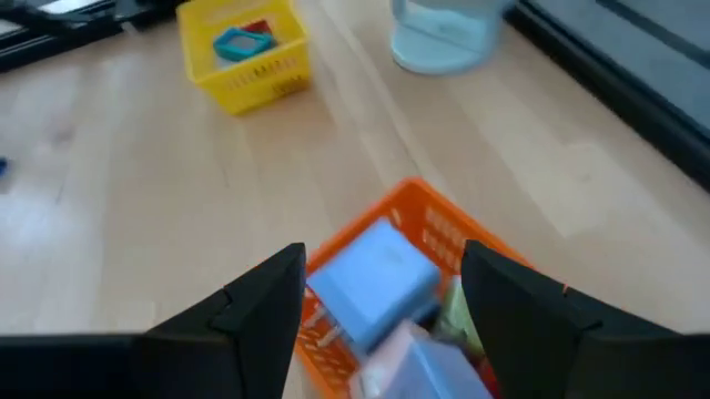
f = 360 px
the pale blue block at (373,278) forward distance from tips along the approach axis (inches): 2.3
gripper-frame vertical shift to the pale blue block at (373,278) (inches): 1.8 down
